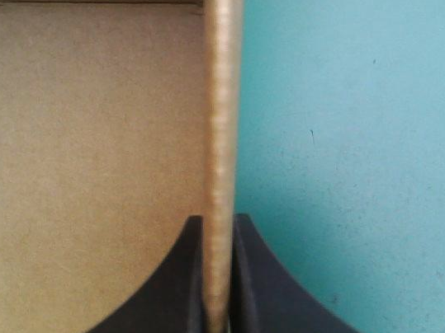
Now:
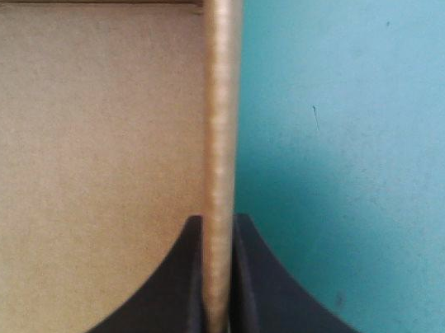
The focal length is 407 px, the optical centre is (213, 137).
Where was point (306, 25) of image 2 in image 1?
[305, 60]
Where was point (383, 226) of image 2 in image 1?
[372, 234]
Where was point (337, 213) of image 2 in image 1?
[332, 223]
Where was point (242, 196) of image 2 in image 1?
[247, 207]
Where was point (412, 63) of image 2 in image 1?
[395, 95]
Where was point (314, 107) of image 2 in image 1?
[311, 130]
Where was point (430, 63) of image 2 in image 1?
[410, 96]
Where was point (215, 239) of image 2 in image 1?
moved
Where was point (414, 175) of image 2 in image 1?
[398, 190]
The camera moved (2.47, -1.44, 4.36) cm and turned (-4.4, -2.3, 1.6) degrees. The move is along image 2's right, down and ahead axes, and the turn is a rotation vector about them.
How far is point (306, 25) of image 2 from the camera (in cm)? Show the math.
In image 1: (305, 60)
Lens distortion: small
With the camera's turn undone = (305, 60) rotated by (4.4, 2.3, -1.6) degrees = (321, 23)
Shift in x = 321 - 306 = 15 px
Pixels from centre = 321 - 213 = 108 px
Depth = (focal length * move right - pixels from centre * move ahead) / shift = (407 * 2.47 - 108 * 4.36) / 15 = (1005.29 - 470.88) / 15 = 534.41 / 15 = 35.6 cm
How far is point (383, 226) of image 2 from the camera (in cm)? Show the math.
In image 1: (372, 234)
Lens distortion: small
With the camera's turn undone = (372, 234) rotated by (4.4, 2.3, -1.6) degrees = (391, 198)
Shift in y = 198 - 226 = -28 px
Pixels from centre = 198 - 137 = 61 px
Depth = (focal length * move down - pixels from centre * move ahead) / shift = (407 * (-1.44) - 61 * 4.36) / (-28) = (-586.08 - 265.96) / (-28) = -852.04 / (-28) = 30.4 cm
